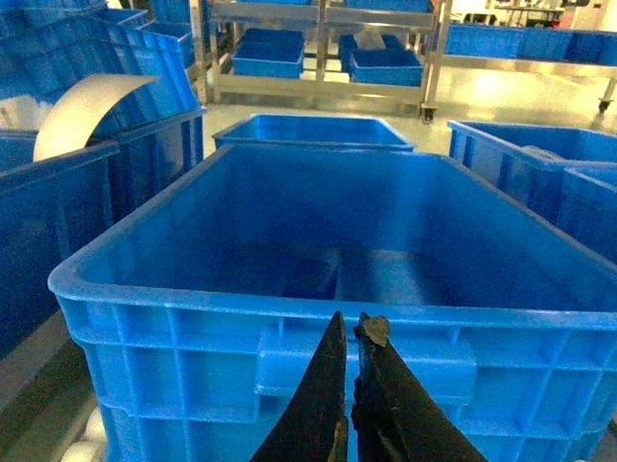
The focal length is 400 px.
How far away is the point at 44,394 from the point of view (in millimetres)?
338

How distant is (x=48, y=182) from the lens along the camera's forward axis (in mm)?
423

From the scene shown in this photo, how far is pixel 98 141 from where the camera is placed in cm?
54.1

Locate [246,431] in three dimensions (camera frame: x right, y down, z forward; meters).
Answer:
(-0.036, 0.116, 0.228)

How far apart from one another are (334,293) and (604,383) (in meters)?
0.302

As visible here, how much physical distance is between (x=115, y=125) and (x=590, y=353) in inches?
24.90

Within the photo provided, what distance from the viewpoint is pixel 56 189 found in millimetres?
439

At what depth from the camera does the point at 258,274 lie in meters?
0.551

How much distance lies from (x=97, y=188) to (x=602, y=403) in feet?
1.825

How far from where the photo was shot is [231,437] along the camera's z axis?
0.231 m

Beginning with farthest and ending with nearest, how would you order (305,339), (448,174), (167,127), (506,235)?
(167,127) → (448,174) → (506,235) → (305,339)

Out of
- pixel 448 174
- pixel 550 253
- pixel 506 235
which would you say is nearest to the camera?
pixel 550 253

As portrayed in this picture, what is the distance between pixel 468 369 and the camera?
0.183 meters

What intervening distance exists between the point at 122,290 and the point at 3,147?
1.694 feet

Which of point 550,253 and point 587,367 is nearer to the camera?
point 587,367

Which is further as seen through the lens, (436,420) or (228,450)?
(228,450)

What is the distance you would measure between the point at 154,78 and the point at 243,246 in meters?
0.267

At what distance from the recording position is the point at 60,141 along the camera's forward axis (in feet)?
1.658

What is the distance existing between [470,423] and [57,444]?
302 millimetres

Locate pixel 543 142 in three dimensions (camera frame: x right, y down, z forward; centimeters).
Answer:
(58.5, -22.0, 98.3)

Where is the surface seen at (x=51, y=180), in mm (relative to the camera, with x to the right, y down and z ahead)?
(-271, -53, 430)

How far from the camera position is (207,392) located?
0.215 meters

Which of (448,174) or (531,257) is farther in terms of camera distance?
(448,174)
